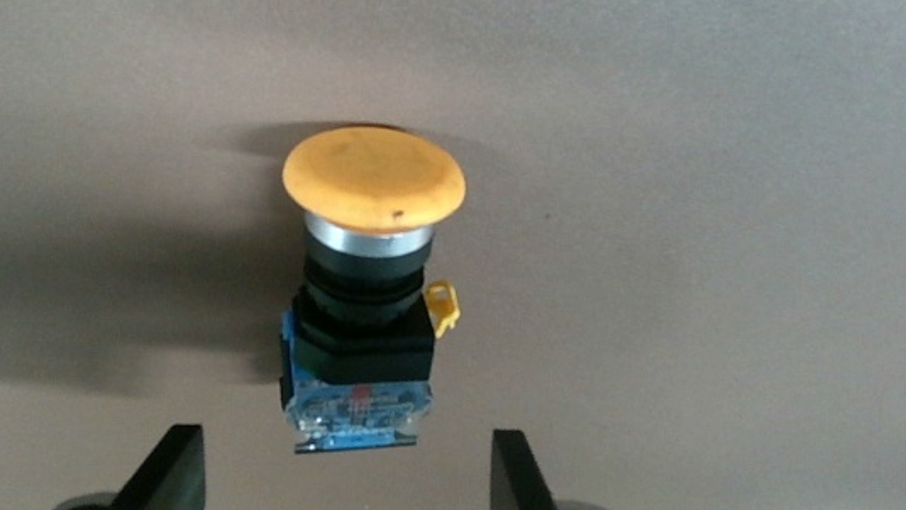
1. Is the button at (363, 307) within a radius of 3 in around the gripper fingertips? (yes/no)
yes
